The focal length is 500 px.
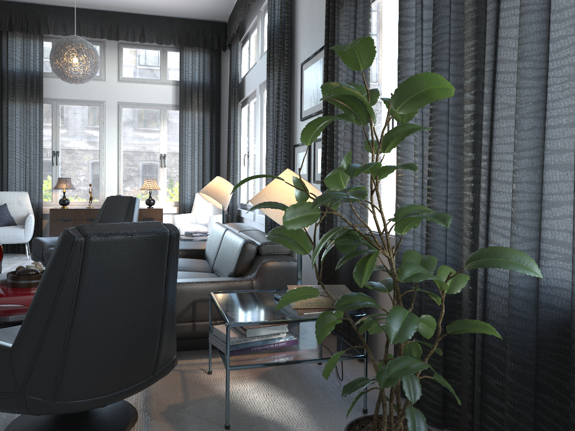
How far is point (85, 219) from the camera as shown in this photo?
6.43 meters

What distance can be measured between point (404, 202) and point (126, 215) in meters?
3.33

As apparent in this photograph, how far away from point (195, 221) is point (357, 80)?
473cm

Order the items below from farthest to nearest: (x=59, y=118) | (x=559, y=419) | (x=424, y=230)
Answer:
1. (x=59, y=118)
2. (x=424, y=230)
3. (x=559, y=419)

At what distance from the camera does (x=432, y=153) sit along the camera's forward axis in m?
1.95

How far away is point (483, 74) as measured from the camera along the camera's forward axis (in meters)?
1.71

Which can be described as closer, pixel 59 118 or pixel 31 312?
pixel 31 312

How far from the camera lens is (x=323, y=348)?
2.15m

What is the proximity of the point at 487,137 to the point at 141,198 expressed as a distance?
614 cm

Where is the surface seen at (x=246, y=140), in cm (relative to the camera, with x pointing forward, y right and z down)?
(674, -56, -75)

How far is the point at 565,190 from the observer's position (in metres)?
1.41

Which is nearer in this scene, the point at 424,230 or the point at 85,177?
the point at 424,230

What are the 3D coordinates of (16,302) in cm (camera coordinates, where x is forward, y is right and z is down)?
(280, -153, 60)

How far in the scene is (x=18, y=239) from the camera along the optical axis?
5970mm

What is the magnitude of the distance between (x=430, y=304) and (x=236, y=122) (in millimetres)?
4936

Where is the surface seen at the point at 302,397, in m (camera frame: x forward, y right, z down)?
(2.21, 0.07, 0.90)

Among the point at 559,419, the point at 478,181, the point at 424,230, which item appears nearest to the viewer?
the point at 559,419

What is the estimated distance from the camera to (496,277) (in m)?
1.58

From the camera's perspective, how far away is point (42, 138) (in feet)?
21.7

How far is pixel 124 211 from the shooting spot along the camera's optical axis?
4829mm

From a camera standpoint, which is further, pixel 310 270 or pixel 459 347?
pixel 310 270

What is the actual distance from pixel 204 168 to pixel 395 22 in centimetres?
488

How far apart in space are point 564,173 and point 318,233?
233cm
